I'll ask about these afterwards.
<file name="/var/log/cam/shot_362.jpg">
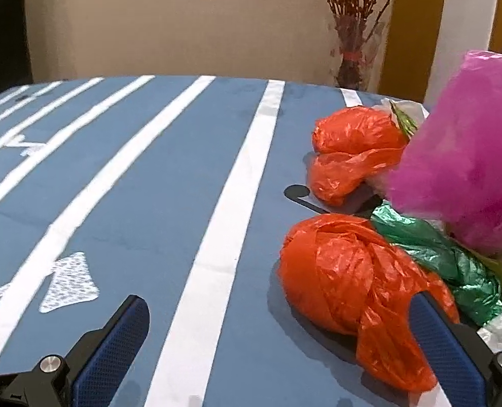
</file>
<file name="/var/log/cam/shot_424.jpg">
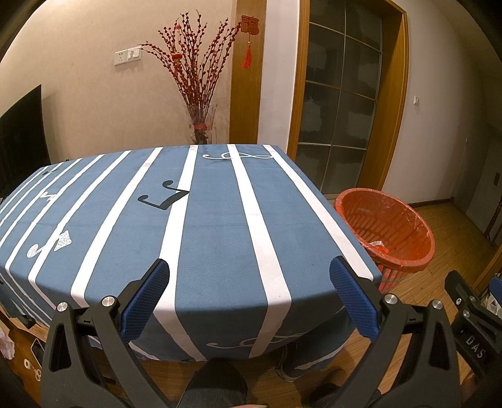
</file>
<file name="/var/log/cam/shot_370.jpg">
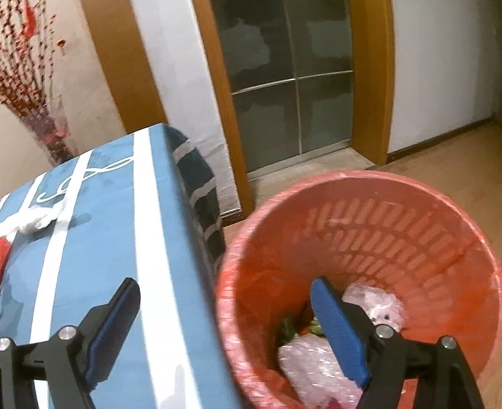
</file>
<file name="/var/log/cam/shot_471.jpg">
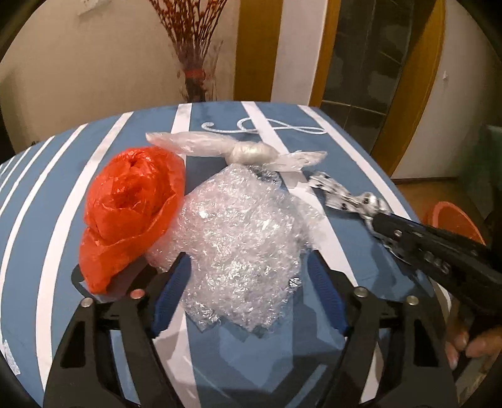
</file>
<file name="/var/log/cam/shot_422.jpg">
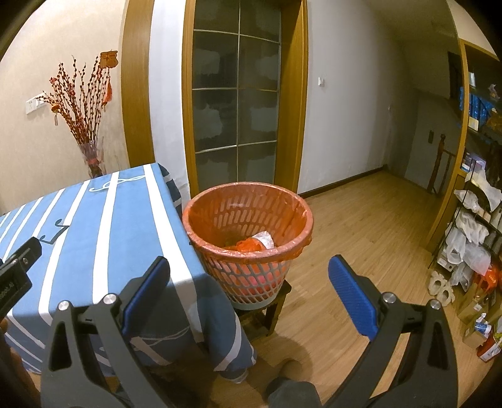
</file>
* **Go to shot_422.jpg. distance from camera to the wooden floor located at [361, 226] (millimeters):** 1588
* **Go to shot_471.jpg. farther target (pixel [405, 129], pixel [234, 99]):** pixel [405, 129]
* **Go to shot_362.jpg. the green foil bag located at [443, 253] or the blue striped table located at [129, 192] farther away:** blue striped table
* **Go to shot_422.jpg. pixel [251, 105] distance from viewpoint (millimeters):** 1522
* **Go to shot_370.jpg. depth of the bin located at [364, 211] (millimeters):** 297
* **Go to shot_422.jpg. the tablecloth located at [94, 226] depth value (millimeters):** 320
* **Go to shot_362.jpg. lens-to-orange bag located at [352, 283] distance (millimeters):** 136
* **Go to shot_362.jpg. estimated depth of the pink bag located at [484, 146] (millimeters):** 131
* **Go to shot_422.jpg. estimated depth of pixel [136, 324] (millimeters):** 65
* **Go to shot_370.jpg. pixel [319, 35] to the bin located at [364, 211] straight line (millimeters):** 1309
